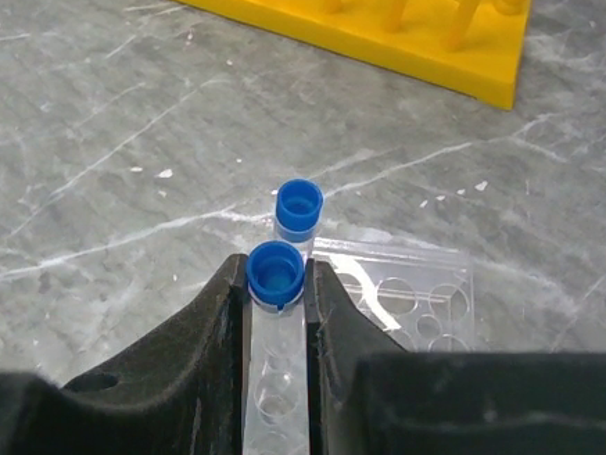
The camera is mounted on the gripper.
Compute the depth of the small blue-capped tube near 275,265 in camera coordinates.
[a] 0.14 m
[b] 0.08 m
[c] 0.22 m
a
